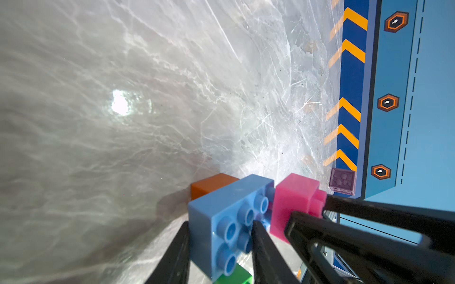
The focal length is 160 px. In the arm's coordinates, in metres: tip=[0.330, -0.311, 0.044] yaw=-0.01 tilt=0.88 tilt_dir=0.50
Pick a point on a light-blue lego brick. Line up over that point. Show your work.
Light-blue lego brick: at (227, 216)
Spot straight below the gripper: (222, 229)
Error right in the picture ≈ -0.008 m, ignoring height (the point only appears right of the landing spot because of the viewpoint)
Error up in the picture ≈ 0.016 m
Picture right, in the arm's axes = (cos(yaw), sin(yaw)) = (cos(-0.01), sin(-0.01)) = (1.000, -0.010)
Picture up, in the arm's axes = (-sin(yaw), cos(yaw)) = (0.010, 1.000)
Move = error right × picture right + error up × picture up = -0.008 × (1.000, -0.010) + 0.016 × (0.010, 1.000) = (-0.008, 0.016) m
Goal = tip + move = (0.330, -0.311) + (-0.008, 0.016) = (0.322, -0.295) m
Distance to move = √((-0.008)² + 0.016²) = 0.018 m
Lined up before moving (within 0.02 m)? 0.018 < 0.02, so yes
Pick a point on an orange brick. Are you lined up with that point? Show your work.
Orange brick: at (209, 184)
Spot straight below the gripper: (222, 229)
Error right in the picture ≈ 0.008 m, ignoring height (the point only appears left of the landing spot because of the viewpoint)
Error up in the picture ≈ 0.020 m
Picture right, in the arm's axes = (cos(yaw), sin(yaw)) = (cos(-0.01), sin(-0.01)) = (1.000, -0.010)
Picture up, in the arm's axes = (-sin(yaw), cos(yaw)) = (0.010, 1.000)
Move = error right × picture right + error up × picture up = 0.008 × (1.000, -0.010) + 0.020 × (0.010, 1.000) = (0.008, 0.020) m
Goal = tip + move = (0.330, -0.311) + (0.008, 0.020) = (0.338, -0.291) m
Distance to move = √(0.008² + 0.020²) = 0.022 m
Lined up (within 0.02 m)? 0.022 ≥ 0.02, so no
